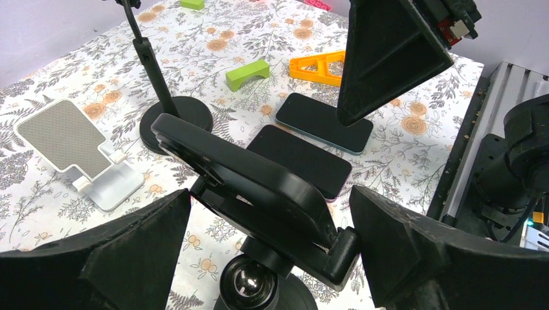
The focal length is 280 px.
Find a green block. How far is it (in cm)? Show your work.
Pixel: (239, 75)
Edges: (227, 83), (268, 66)
Size in the image = sqrt((268 - 227)^2 + (83 - 66)^2) = 44 px
Actual size: about 7.9 cm
Depth = focal length * actual size / size in the image = 280 * 7.9 / 44 = 50.3 cm
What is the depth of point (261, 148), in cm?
41.0
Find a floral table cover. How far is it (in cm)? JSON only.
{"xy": [208, 40], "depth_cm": 57.8}
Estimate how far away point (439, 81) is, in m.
0.509
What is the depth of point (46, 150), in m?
0.310
